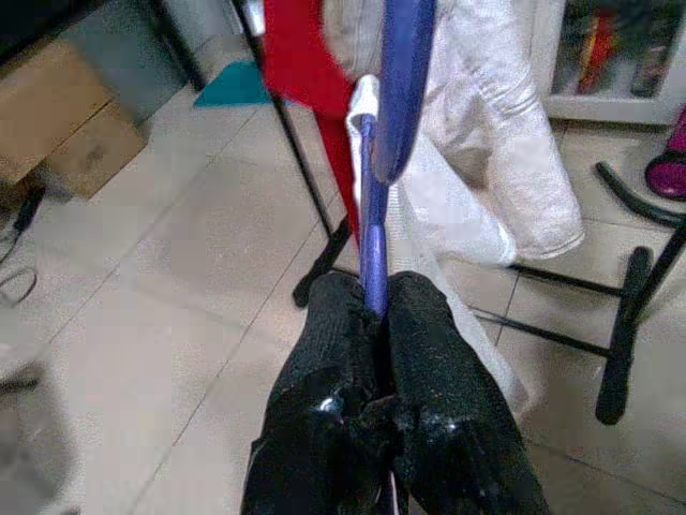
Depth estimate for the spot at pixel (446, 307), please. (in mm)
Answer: About 83 mm
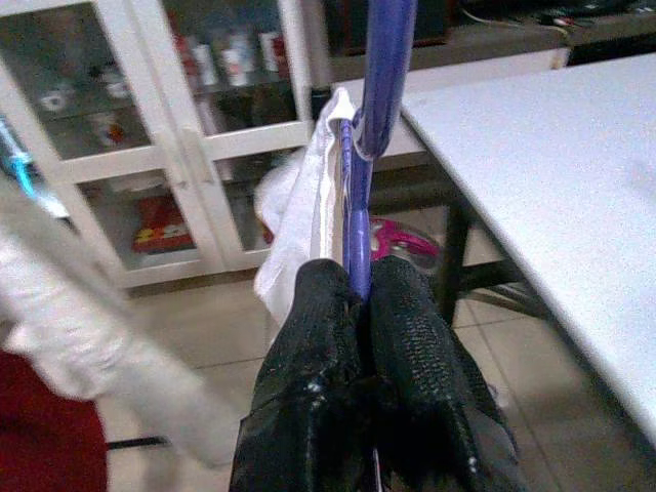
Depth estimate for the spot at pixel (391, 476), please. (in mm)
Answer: About 63 mm
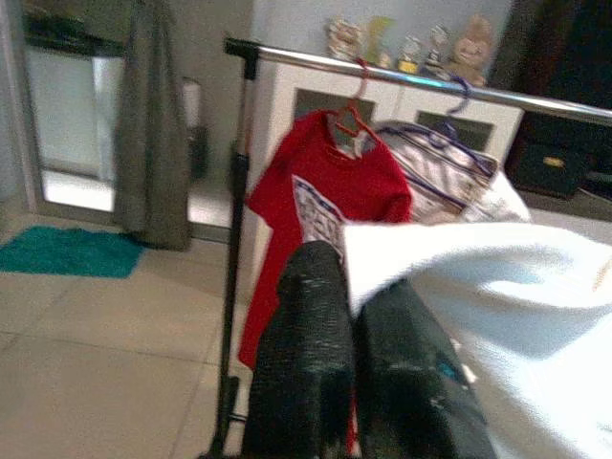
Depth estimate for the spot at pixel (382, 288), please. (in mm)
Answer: About 69 mm
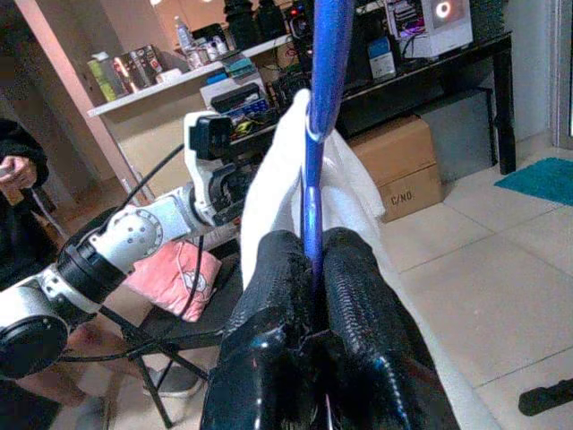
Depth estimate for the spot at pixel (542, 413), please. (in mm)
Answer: About 817 mm
